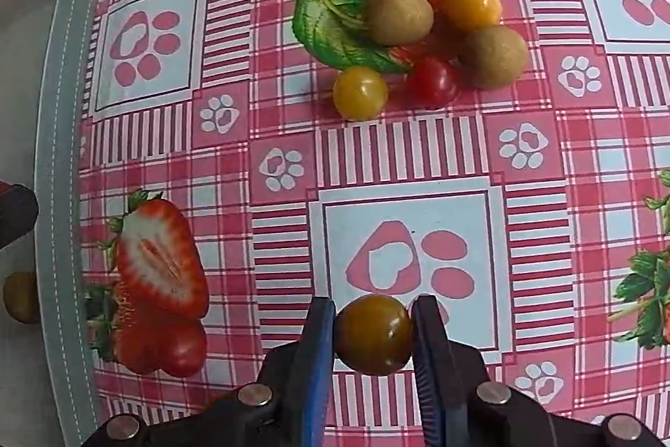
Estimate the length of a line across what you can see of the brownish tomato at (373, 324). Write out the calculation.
Actual span ≈ 2.2 cm
Edge pixels: (372, 376), (375, 294)
Apparent span = √((375 − 372)² + (376 − 294)²) = 82 px
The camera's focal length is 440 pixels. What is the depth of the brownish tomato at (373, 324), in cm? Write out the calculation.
Depth = focal length × actual span ÷ apparent span = 440 × 2.2 ÷ 82 = 11.8 cm
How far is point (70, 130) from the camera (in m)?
0.190
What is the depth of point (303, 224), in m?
0.176
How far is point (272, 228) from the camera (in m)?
0.178
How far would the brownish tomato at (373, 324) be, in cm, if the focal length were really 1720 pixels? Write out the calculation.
Depth = focal length × actual span ÷ apparent span = 1720 × 2.2 ÷ 82 = 46.1 cm
